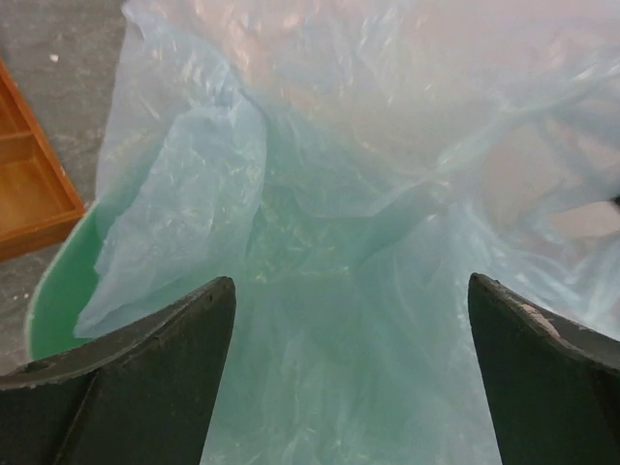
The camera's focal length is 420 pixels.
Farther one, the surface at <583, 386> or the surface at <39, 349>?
surface at <39, 349>
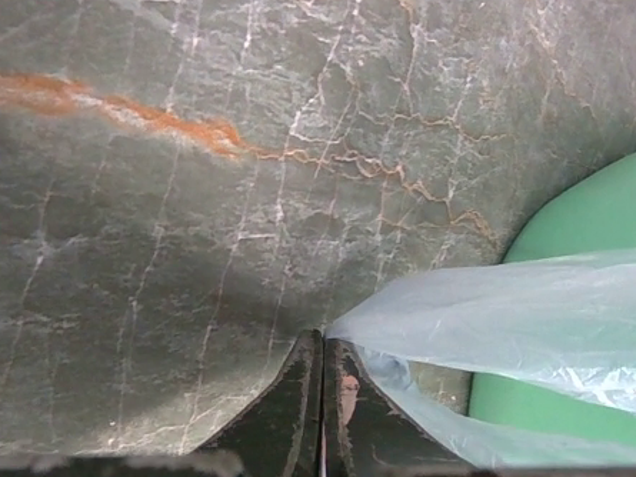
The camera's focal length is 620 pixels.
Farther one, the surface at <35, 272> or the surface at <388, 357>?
surface at <388, 357>
